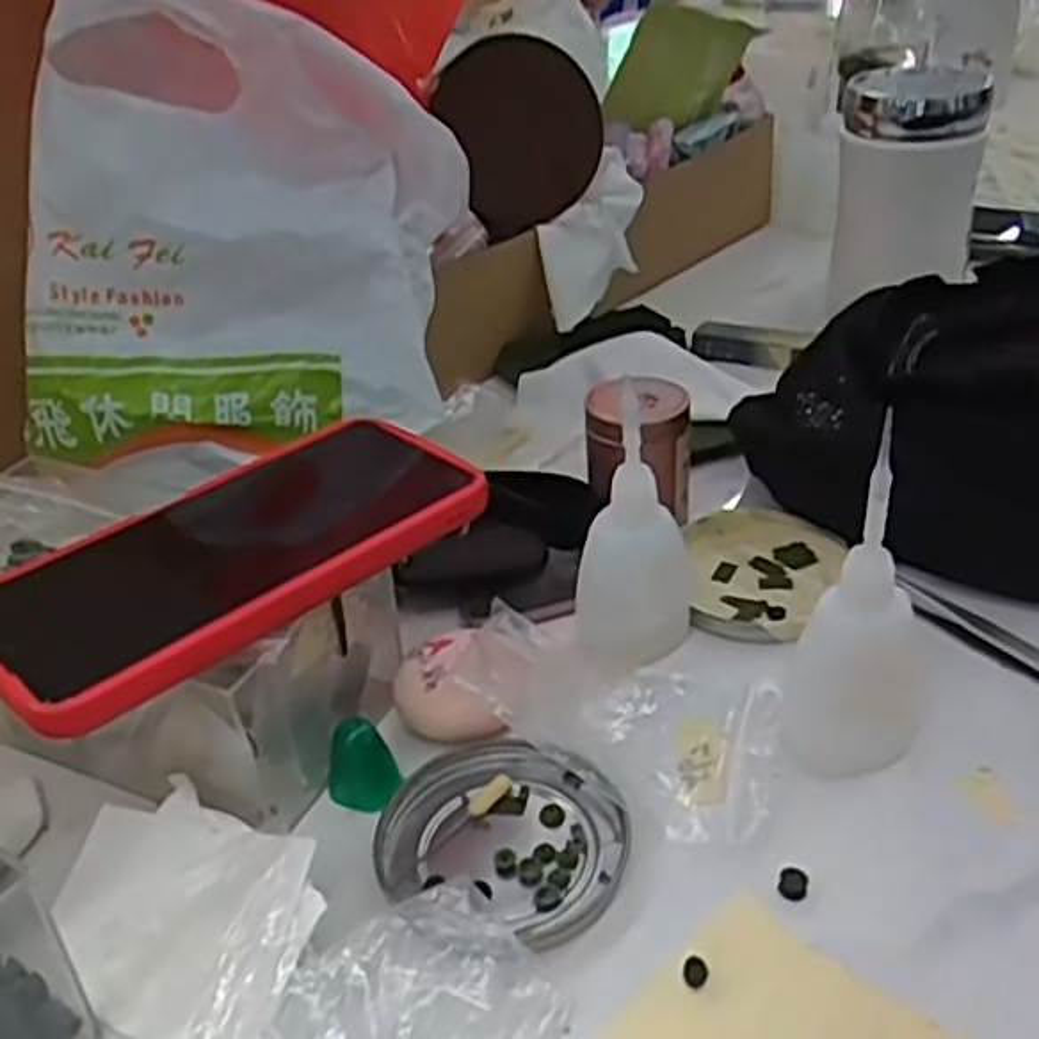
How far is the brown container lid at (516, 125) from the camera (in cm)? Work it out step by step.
Edges: (482, 38), (556, 218)
True span ≈ 11.3 cm
Span in pixels = sqrt((556 - 482)^2 + (218 - 38)^2) = 195 px
Focal length ≈ 1070 px
Distance = focal length * true span / span in pixels = 1070 * 11.3 / 195 = 62.0 cm
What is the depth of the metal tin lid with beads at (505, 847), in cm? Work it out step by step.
Edges: (373, 844), (631, 844)
True span ≈ 8.3 cm
Span in pixels = 631 - 373 = 258 px
Distance = focal length * true span / span in pixels = 1070 * 8.3 / 258 = 34.4 cm
